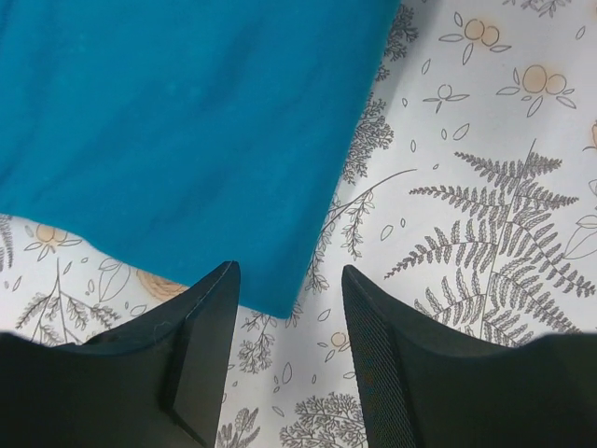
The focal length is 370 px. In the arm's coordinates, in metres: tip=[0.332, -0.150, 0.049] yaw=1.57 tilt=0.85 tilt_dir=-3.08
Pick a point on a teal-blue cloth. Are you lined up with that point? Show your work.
Teal-blue cloth: at (177, 131)
Going straight down, the gripper lands at: (293, 261)
Error right in the image ~ -0.056 m
Error up in the image ~ 0.063 m
Image right, in the arm's axes = (cos(yaw), sin(yaw)) = (cos(1.57), sin(1.57)) = (0.001, 1.000)
Image up, in the arm's axes = (-sin(yaw), cos(yaw)) = (-1.000, 0.001)
Move = error right * image right + error up * image up = -0.056 * (0.001, 1.000) + 0.063 * (-1.000, 0.001) = (-0.063, -0.056) m
Goal = tip + move = (0.332, -0.150) + (-0.063, -0.056) = (0.269, -0.206) m
Distance to move = sqrt((-0.063)**2 + (-0.056)**2) = 0.084 m
Lined up (within 0.02 m)? 0.084 >= 0.02, so no
